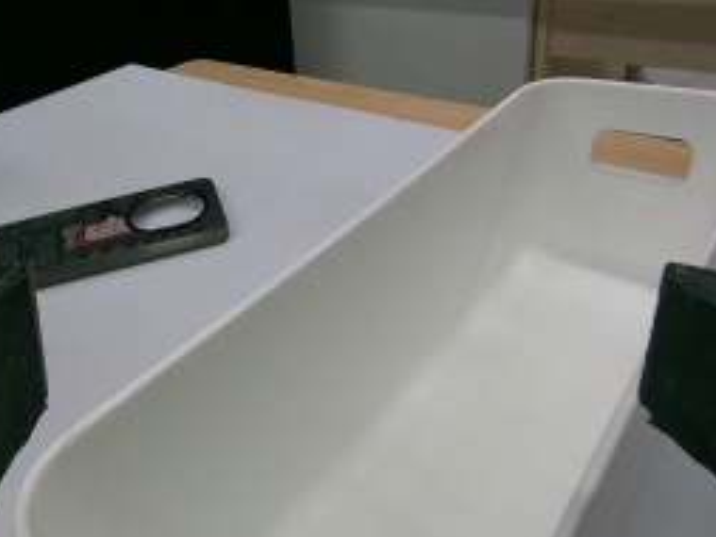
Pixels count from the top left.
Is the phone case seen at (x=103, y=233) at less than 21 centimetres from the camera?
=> no
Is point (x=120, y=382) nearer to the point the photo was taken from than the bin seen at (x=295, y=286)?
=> no
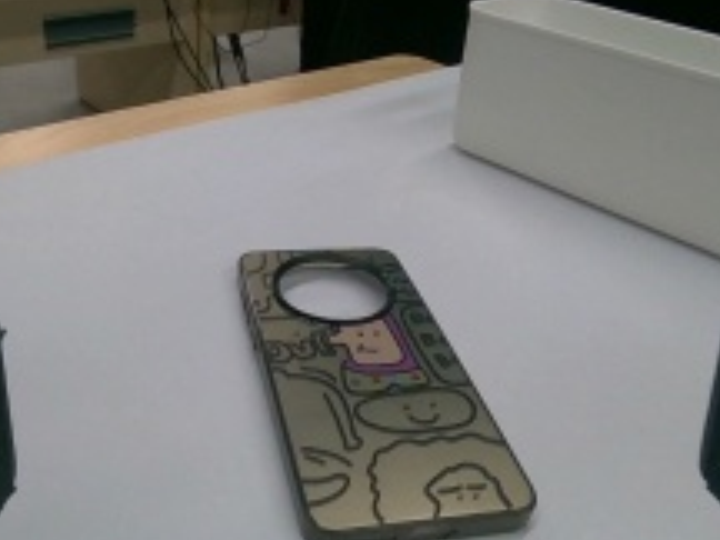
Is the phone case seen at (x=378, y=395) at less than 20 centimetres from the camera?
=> no
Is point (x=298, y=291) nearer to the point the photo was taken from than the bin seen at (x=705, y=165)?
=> yes
